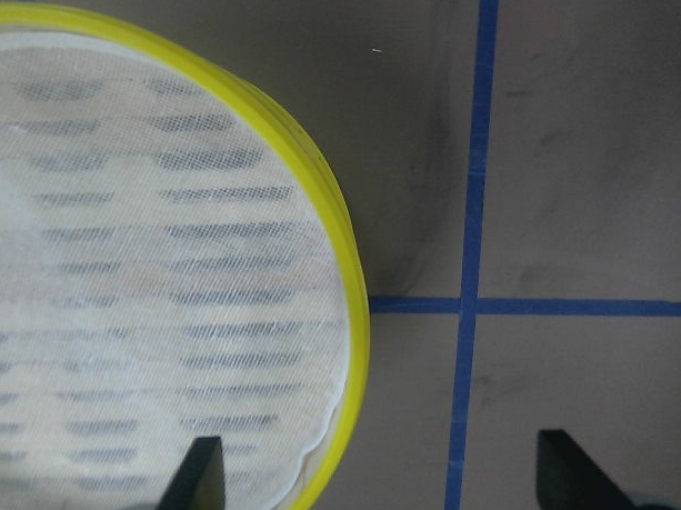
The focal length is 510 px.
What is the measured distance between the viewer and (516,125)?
0.281m

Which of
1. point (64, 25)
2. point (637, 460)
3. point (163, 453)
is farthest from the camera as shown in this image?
point (637, 460)

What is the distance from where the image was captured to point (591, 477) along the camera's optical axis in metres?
0.117

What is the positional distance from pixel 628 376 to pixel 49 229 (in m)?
0.324

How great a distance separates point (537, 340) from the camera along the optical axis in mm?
309

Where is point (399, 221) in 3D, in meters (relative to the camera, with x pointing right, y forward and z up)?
(0.034, 0.292, 0.019)

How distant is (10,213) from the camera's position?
202 mm

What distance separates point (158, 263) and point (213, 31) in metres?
0.136

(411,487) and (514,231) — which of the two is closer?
(514,231)

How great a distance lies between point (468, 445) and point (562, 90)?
0.218m

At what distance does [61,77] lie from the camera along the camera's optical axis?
0.182 metres

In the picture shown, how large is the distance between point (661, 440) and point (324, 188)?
295 mm

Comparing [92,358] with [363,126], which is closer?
[92,358]

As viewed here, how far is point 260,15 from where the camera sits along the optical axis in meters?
0.268

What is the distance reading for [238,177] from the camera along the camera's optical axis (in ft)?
0.645

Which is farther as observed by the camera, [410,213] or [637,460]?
[637,460]

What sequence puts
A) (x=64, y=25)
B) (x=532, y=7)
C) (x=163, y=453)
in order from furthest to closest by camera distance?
(x=532, y=7)
(x=163, y=453)
(x=64, y=25)

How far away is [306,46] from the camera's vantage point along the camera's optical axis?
0.271 meters

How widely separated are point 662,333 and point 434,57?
214 mm

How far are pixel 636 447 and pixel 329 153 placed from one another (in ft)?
0.876

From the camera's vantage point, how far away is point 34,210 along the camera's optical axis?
20.2cm

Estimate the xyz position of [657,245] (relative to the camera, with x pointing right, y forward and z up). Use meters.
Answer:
(0.184, 0.297, 0.006)

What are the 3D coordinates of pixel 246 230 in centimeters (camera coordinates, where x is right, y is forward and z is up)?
(-3.7, 20.3, 1.0)
